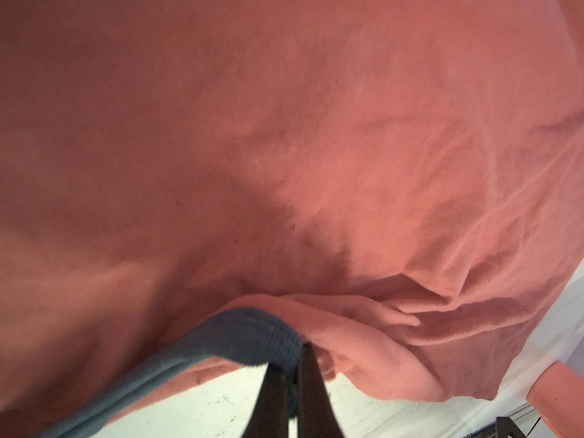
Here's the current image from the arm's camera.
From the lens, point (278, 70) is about 0.09 m away.
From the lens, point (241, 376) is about 0.16 m away.
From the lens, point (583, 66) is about 0.14 m away.
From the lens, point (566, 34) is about 0.13 m away.
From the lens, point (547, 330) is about 0.34 m away.
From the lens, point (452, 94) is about 0.12 m away.
